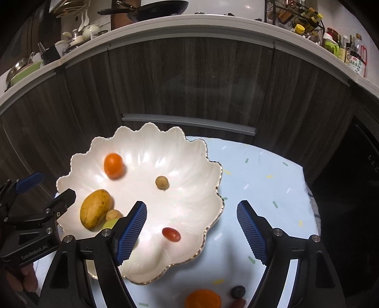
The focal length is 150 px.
Prompt: For this image, is the surface at column 255, row 107 less than 100cm away from the camera? Answer in JSON.
Response: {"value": true}

Prompt: For this image, is the surface at column 248, row 245 less than 30cm away from the camera? Answer in JSON.
Response: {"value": true}

Prompt: For this image, is the surface at column 144, row 121 less than 28cm away from the camera? Answer in JSON.
Response: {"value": false}

Prompt: For this image, is the surface at column 223, row 77 less than 70cm away from the camera? Answer in JSON.
Response: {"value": true}

Prompt: For this image, is the surface at column 233, row 135 less than 100cm away from the camera? Answer in JSON.
Response: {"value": true}

Prompt: For this image, is the surface at column 312, row 198 less than 50cm away from the camera? Answer in JSON.
Response: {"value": true}

Prompt: distance camera the surface at column 170, row 47
(in cm) Answer in JSON.
Response: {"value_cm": 35.8}

